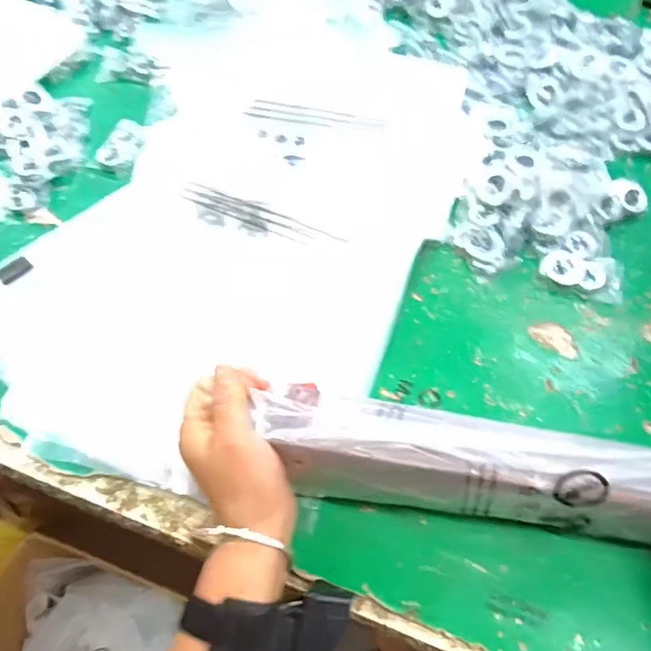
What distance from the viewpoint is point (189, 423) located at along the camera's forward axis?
0.363 meters

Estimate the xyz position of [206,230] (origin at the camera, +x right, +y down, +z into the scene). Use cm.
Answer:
(-10.9, -8.5, 56.2)

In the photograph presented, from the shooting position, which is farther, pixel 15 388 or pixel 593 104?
pixel 593 104

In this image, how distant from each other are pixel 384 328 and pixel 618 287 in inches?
8.68

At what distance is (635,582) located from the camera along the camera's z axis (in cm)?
34.8

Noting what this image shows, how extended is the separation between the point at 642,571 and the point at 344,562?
0.701ft

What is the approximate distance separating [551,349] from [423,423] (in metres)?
0.179

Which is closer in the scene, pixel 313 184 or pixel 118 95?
pixel 313 184

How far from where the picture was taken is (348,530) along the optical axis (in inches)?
15.66

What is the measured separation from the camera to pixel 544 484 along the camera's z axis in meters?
0.325

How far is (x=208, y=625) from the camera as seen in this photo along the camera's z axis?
12.28 inches

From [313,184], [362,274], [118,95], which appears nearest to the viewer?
[362,274]

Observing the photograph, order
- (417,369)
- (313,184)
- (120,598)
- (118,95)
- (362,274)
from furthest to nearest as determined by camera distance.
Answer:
(120,598), (118,95), (313,184), (362,274), (417,369)

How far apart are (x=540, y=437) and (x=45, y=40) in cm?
76.1

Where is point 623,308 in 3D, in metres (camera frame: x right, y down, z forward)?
(0.273, -0.013, 0.482)

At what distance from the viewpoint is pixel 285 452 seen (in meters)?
0.362

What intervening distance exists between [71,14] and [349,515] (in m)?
0.735

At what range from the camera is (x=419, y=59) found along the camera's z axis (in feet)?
2.244

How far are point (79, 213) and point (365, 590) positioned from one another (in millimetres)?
474

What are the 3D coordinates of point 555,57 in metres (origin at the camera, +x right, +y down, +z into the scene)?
(0.265, -0.295, 0.651)

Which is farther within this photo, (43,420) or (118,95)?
(118,95)

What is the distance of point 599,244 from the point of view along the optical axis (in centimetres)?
51.8

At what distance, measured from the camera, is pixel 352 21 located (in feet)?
2.406
